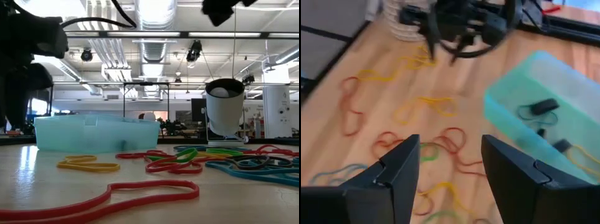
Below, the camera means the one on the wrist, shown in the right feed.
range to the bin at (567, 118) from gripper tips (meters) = 0.39
